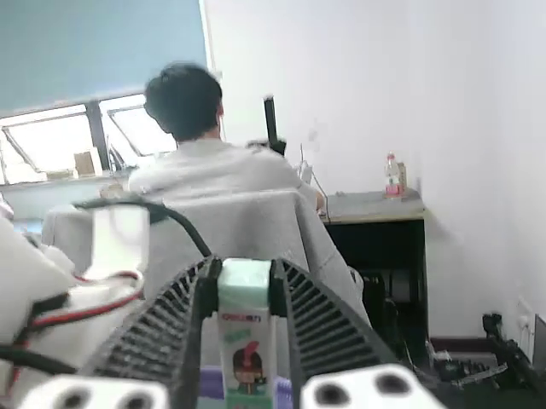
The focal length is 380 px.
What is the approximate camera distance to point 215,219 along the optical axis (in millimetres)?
610

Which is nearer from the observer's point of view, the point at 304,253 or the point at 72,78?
the point at 304,253

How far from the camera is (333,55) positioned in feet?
6.053

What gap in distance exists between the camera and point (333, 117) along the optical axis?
188.9 cm

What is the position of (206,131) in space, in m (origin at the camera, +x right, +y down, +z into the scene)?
(-0.159, -0.160, 0.837)

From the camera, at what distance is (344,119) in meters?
1.878

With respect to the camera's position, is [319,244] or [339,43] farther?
[339,43]

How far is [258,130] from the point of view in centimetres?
199.4

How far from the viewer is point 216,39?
6.514ft

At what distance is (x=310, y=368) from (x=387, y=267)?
172.5 cm

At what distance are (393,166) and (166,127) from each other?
1.252 m

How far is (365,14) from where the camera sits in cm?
177.7

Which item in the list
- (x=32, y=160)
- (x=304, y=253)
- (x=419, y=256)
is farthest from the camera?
(x=32, y=160)

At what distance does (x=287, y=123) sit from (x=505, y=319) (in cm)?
128.1

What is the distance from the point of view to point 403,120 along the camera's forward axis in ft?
5.925

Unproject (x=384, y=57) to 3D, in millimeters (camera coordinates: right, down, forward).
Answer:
(484, -683, 1786)

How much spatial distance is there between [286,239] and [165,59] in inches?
72.40
